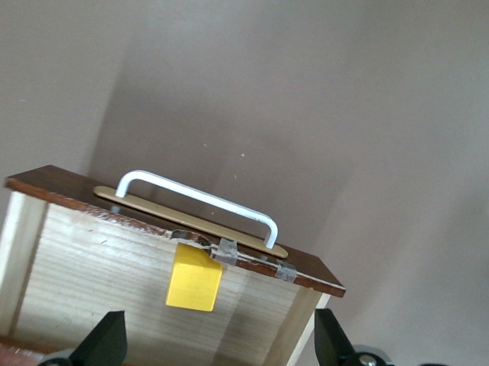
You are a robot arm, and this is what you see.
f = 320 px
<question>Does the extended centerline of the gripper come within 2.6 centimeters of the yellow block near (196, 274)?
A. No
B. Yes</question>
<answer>A.</answer>
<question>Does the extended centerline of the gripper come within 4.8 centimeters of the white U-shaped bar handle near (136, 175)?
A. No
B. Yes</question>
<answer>A.</answer>
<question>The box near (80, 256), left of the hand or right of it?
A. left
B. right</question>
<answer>A.</answer>
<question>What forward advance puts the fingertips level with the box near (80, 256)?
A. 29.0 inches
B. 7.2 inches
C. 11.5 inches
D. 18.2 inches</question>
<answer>B.</answer>
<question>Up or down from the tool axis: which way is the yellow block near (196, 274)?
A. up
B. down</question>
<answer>B.</answer>
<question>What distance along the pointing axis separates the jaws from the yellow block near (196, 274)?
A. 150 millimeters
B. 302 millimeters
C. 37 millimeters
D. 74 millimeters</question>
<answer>A.</answer>
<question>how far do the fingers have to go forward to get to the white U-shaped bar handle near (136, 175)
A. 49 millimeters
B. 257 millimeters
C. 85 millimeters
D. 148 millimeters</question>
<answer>D.</answer>
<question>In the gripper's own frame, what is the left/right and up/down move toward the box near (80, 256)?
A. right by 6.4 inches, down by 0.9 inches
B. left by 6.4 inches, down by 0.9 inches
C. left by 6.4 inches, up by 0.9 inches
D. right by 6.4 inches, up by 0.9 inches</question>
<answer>B.</answer>
